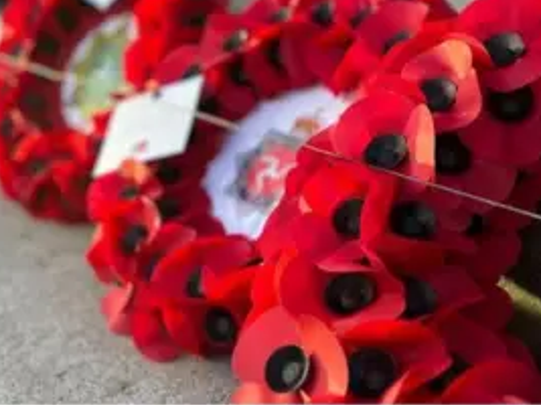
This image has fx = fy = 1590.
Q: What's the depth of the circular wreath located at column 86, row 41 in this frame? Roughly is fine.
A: 1.8 m
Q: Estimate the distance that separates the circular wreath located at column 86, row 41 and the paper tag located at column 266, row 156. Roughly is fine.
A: 0.4 m
